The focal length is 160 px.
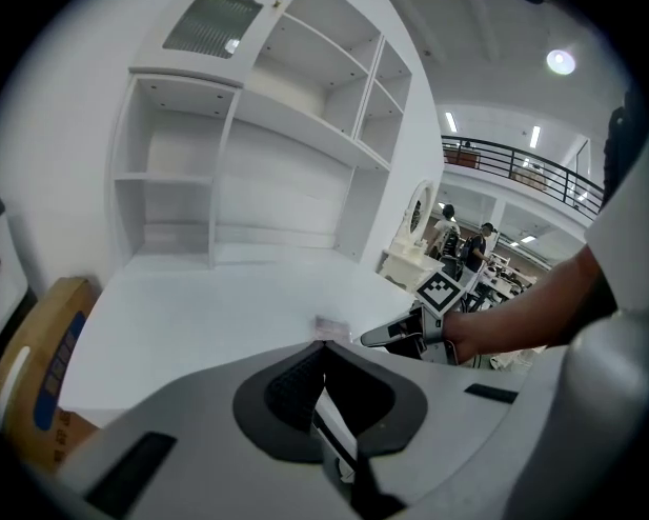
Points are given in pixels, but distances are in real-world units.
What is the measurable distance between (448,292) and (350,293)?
34.3 cm

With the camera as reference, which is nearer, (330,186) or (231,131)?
(231,131)

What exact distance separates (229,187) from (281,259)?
36.1 cm

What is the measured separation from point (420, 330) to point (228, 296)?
0.40 metres

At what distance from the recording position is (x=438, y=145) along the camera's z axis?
4.772 feet

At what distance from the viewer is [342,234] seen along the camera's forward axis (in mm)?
967

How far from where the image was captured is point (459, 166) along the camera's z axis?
2.88 metres

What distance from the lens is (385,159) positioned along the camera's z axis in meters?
0.71

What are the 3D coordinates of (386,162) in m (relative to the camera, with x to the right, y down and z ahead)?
(0.297, -0.467, 0.672)

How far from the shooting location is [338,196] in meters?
0.90

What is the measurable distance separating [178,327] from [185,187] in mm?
507

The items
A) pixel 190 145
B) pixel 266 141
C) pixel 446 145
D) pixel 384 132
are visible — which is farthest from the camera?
pixel 446 145

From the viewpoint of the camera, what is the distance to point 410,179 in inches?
52.72

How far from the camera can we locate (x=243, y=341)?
0.815 feet

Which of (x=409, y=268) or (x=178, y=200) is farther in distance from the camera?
(x=409, y=268)

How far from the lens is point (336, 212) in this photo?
0.94 metres

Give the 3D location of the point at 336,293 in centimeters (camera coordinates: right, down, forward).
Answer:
(3.7, 10.7, 50.7)

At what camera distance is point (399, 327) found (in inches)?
9.52

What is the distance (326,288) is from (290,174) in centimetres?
54.4

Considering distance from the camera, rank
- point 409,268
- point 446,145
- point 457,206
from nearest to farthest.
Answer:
1. point 409,268
2. point 446,145
3. point 457,206

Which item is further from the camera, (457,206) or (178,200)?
(457,206)

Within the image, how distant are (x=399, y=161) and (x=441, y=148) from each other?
3.800ft

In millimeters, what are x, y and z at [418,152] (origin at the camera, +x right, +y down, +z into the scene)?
(891, -1029, 1230)
